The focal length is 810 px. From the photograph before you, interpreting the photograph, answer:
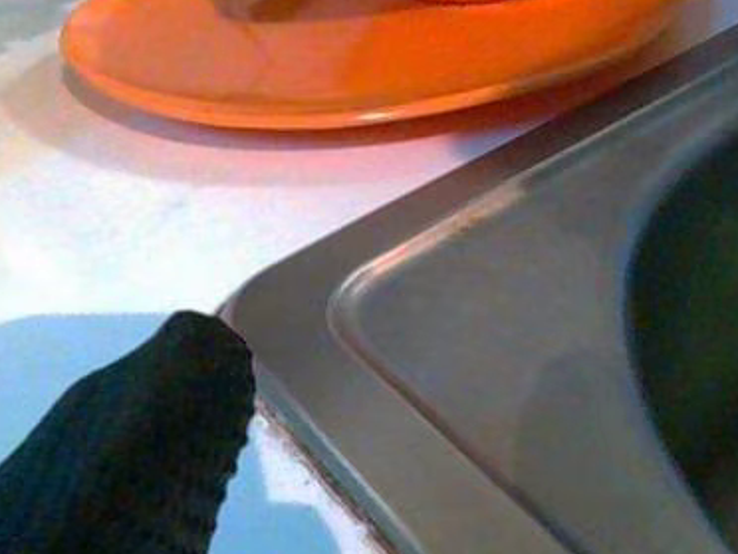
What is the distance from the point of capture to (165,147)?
0.881 ft

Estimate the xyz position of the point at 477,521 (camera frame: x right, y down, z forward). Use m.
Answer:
(0.018, 0.040, 0.130)

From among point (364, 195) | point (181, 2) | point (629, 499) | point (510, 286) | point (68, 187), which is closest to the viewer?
point (629, 499)

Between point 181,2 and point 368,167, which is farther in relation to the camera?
point 181,2

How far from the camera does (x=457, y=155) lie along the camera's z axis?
22.5 cm

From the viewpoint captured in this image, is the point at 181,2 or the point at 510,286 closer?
the point at 510,286

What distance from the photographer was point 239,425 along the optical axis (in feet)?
0.31

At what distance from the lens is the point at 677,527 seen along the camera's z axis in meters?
0.12

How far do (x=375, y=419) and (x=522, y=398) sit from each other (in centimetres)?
2.8

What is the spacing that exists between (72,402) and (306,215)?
14.2 centimetres

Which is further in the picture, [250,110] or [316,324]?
[250,110]

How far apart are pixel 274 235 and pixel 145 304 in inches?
1.43

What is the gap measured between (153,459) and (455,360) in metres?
0.09

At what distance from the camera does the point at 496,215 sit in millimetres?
197

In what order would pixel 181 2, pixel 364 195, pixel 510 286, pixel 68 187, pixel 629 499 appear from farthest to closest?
pixel 181 2 → pixel 68 187 → pixel 364 195 → pixel 510 286 → pixel 629 499

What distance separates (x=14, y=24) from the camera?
41.5 centimetres

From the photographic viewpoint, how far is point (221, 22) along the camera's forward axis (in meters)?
0.32

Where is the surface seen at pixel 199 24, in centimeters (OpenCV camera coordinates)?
(-6.5, -9.8, 32.2)

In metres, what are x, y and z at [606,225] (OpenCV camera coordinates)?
(0.057, -0.012, 0.187)

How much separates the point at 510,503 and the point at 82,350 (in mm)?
112

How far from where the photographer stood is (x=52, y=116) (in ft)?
1.03

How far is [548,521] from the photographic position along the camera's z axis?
4.99 inches

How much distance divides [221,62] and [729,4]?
7.18 inches
